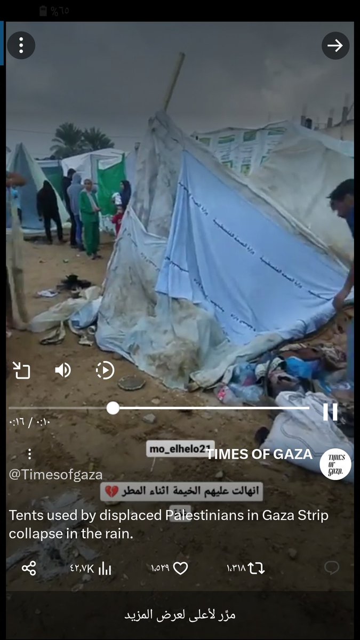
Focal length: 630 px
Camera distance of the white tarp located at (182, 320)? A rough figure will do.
about 4.9 meters

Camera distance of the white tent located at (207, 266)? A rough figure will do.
about 4.9 meters

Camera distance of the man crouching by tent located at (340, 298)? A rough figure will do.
about 4.7 meters

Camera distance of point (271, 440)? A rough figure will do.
about 4.5 meters

